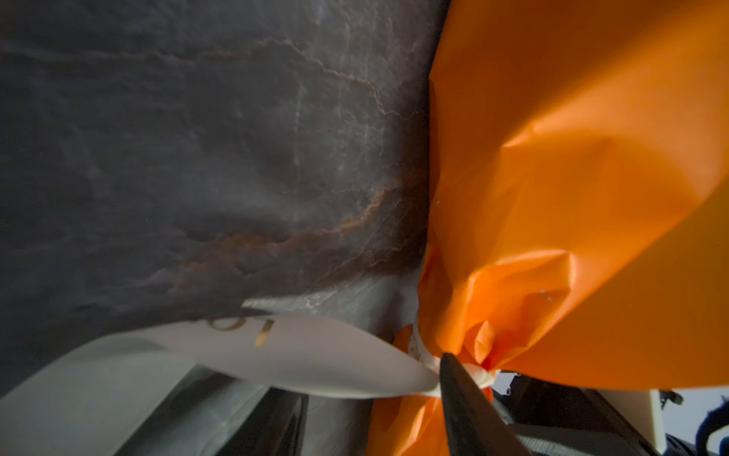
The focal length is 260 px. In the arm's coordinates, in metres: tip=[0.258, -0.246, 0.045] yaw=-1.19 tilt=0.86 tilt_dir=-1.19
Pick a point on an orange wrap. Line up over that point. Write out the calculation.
Orange wrap: at (575, 274)
Going straight down, the gripper lands at: (366, 373)
Offset right in the picture ≈ 0.043 m
Offset up in the picture ≈ 0.040 m
Picture right, in the arm's axes = (cos(yaw), sin(yaw)) = (cos(-1.19), sin(-1.19)) = (0.372, -0.928)
Picture up, in the arm's axes = (-sin(yaw), cos(yaw)) = (0.928, 0.372)
Move = offset right · picture right + offset up · picture up = 0.043 · (0.372, -0.928) + 0.040 · (0.928, 0.372) = (0.053, -0.025) m
Goal = tip + move = (0.258, -0.246) + (0.053, -0.025) = (0.311, -0.271) m
Distance to move = √(0.053² + (-0.025)²) = 0.059 m
Lined up before moving (within 0.02 m)? 0.059 ≥ 0.02, so no
